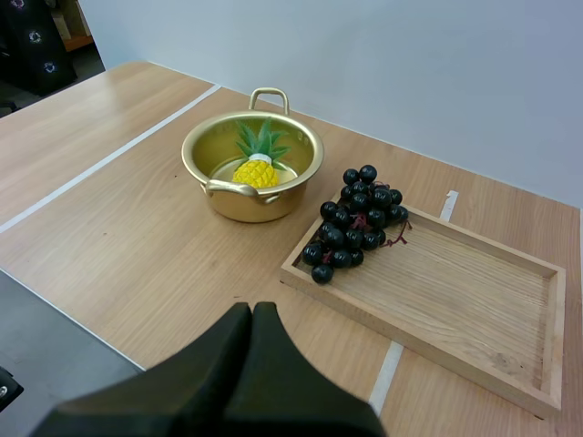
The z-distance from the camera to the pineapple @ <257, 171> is 0.410 m.
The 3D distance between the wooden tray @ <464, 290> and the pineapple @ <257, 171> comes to 0.259 m.
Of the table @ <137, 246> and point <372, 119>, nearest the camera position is the table @ <137, 246>.
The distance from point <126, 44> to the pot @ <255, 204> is 0.558 m.
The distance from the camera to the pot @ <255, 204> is 0.392 m.
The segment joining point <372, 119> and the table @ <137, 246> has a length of 0.384 m.
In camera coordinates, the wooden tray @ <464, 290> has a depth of 0.370 m.
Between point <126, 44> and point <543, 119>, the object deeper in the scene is point <126, 44>.
